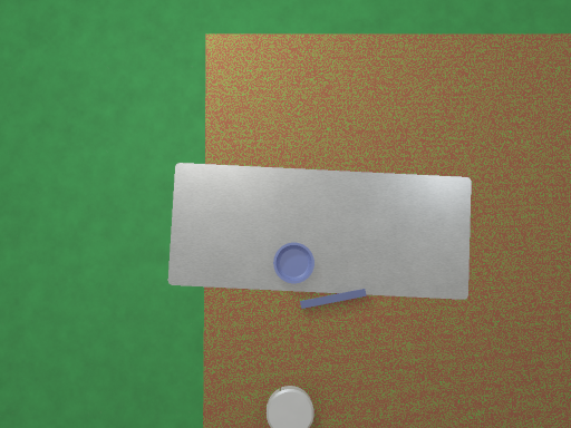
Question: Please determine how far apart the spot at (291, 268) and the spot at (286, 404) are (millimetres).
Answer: 242 millimeters

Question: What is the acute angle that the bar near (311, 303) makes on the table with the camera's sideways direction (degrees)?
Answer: 11 deg

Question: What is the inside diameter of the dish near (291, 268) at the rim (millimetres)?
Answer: 66 millimeters

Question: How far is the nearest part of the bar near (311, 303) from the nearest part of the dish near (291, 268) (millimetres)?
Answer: 34 millimeters

